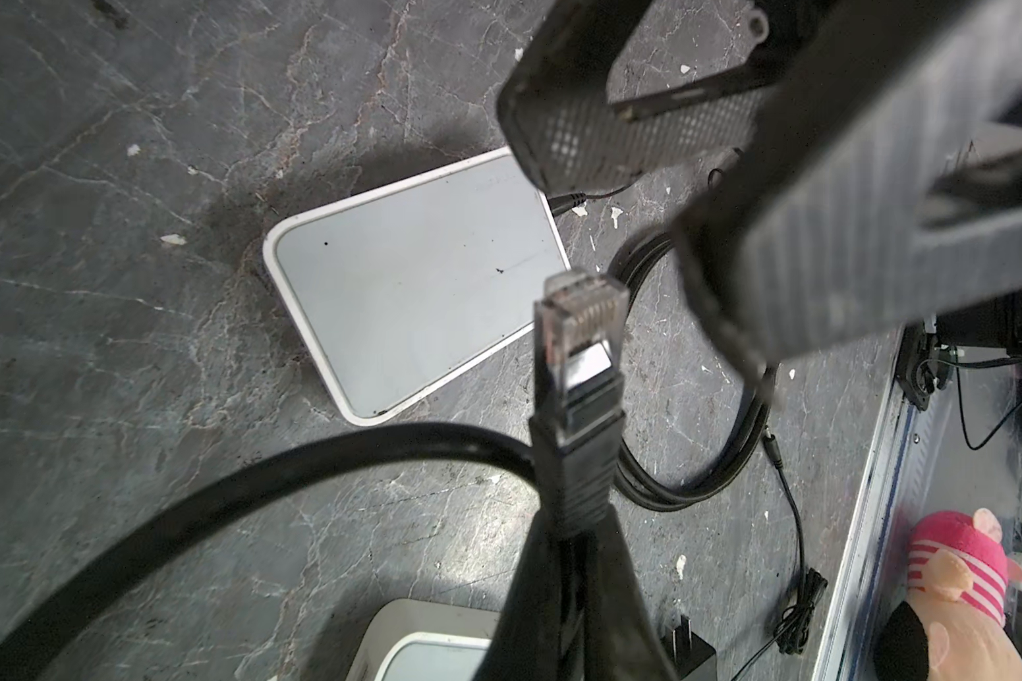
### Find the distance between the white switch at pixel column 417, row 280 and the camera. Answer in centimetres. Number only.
16.0

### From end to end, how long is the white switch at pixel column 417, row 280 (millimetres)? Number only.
104

